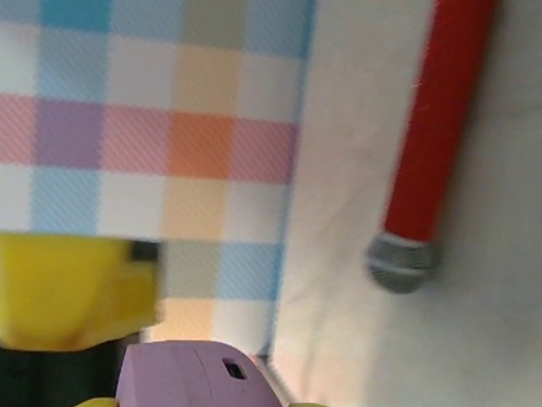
Q: Is the spot at <372, 353> in excess of 30 cm from the lens?
A: Yes
Q: Can you measure the spot at <372, 353> to the spot at <397, 50>?
A: 27.6 cm
Q: Which of the two, the spot at <220, 180> or the spot at <439, 117>, is further from the camera?
A: The spot at <220, 180>
